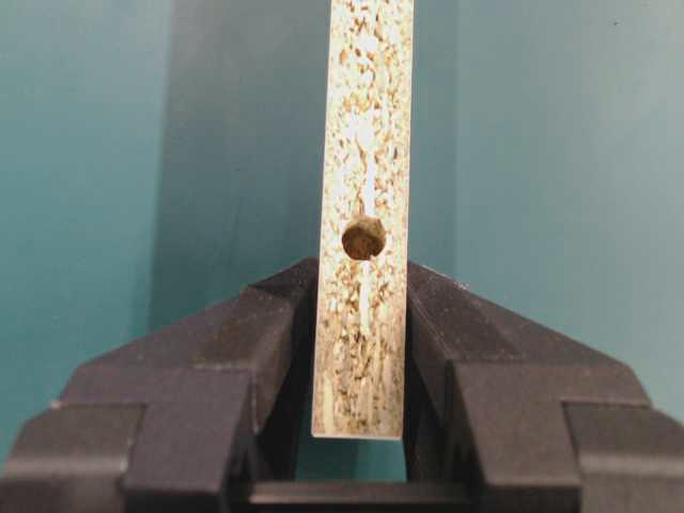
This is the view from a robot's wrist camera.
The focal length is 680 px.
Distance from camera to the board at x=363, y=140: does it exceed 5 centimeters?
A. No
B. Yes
B. Yes
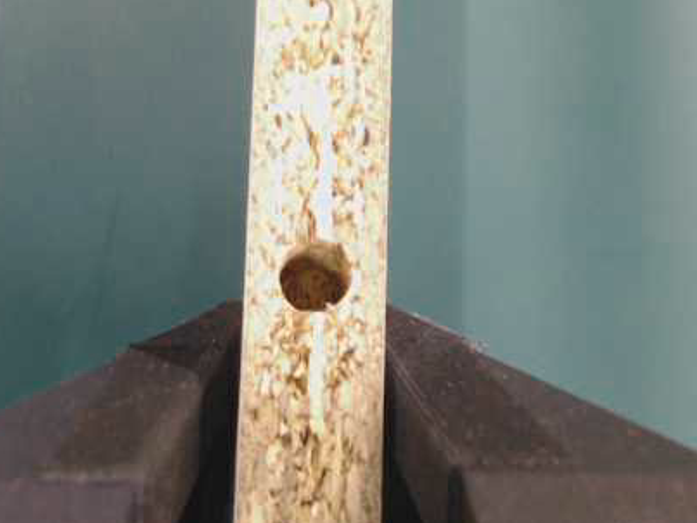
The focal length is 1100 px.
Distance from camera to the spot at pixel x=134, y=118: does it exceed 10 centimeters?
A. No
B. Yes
B. Yes
